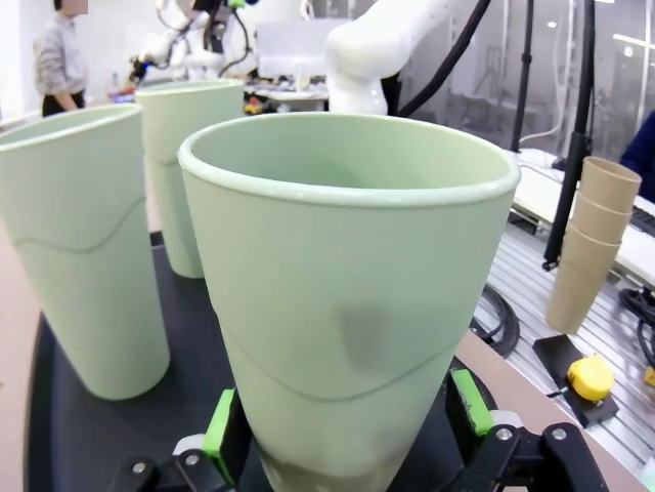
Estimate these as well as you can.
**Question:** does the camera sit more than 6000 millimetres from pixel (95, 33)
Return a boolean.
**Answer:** False

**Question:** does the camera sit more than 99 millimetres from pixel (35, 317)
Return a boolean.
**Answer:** True

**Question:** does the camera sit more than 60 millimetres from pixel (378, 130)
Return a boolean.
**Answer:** True

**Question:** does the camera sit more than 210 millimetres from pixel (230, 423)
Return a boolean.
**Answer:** False

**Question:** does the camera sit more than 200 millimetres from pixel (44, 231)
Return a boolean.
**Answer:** False

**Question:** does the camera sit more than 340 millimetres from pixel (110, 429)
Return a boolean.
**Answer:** False

